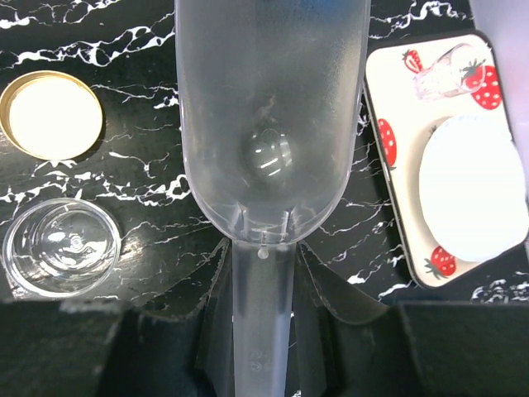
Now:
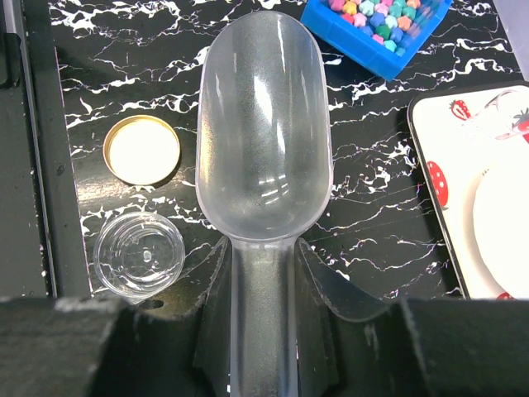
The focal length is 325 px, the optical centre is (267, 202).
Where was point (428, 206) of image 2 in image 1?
[377, 166]
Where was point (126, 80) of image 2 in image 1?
[16, 20]
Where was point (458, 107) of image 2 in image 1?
[411, 58]
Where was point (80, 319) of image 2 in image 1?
on the gripper
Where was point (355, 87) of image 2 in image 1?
hidden
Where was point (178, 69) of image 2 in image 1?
[89, 7]
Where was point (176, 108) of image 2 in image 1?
[92, 60]
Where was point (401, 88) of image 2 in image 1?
hidden
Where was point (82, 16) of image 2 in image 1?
out of view
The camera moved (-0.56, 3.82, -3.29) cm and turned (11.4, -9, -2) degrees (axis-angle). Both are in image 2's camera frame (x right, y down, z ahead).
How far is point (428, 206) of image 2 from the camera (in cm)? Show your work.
Match in image 1: (377, 166)
Lens distortion: small
Corrected for the turn = (377, 166) rotated by (-11.4, 9, 2) degrees = (438, 236)
Disparity in y = 236 − 206 = 30 px
Pixels from centre = 236 − 202 = 34 px
Depth = (focal length × move down − pixels from centre × move ahead) ÷ disparity = (325 × 3.82 − 34 × (-3.29)) ÷ 30 = (1241.5 − (-111.86)) ÷ 30 = 1353.36 ÷ 30 = 45.1 cm
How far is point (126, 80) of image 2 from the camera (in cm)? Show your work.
Match in image 1: (16, 20)
Lens distortion: small
Corrected for the turn = (16, 20) rotated by (-11.4, 9, 2) degrees = (109, 103)
Disparity in y = 103 − 80 = 23 px
Pixels from centre = 103 − 202 = -99 px
Depth = (focal length × move down − pixels from centre × move ahead) ÷ disparity = (325 × 3.82 − (-99) × (-3.29)) ÷ 23 = (1241.5 − 325.71) ÷ 23 = 915.79 ÷ 23 = 39.8 cm
